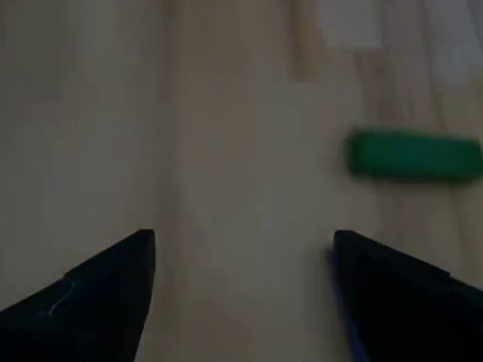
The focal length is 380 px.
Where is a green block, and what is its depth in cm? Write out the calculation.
Location: (407, 156)
Edge pixels: (415, 180), (416, 133)
Size in pixels = √((416 - 415)² + (180 - 133)²) = 47 px
True size ≈ 2.7 cm
Depth = focal length · true size / size in pixels = 380 · 2.7 / 47 = 21.8 cm
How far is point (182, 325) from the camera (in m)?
0.179
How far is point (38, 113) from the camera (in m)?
0.206
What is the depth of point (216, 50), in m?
0.232
